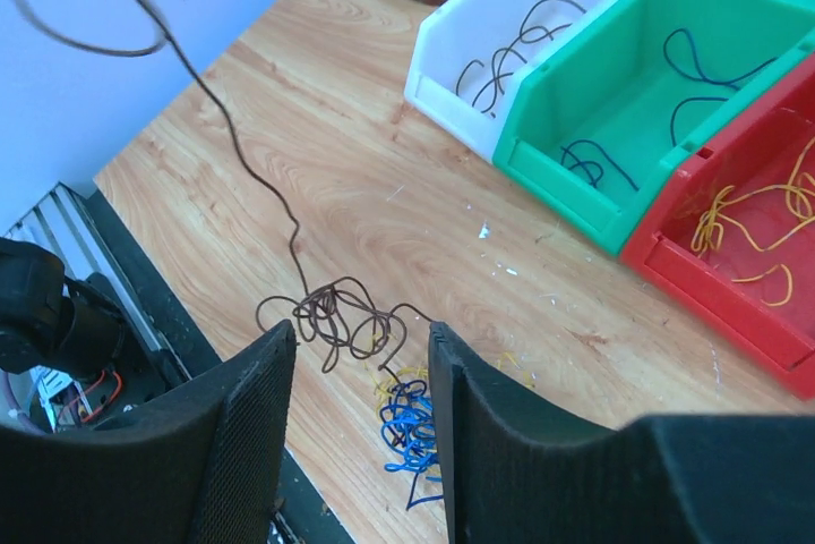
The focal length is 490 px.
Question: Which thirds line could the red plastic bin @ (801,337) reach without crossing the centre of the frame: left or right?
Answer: right

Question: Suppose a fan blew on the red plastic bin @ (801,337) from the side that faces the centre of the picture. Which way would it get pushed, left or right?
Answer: right

